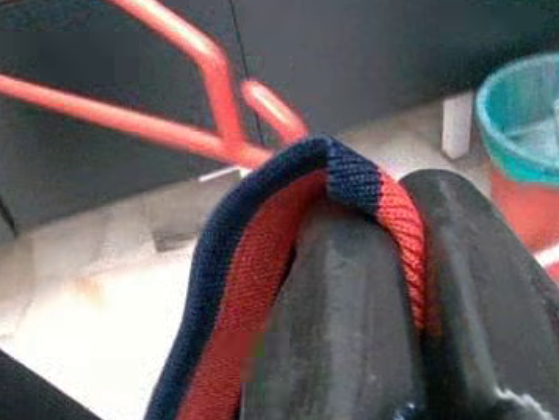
Query: Point (526, 68) closer than 0.4 m to the lens?
Result: No
Query: Point (365, 41) closer than 1 m to the lens?
Result: Yes
Query: Point (528, 282) closer than 0.037 m to the lens?
Result: No
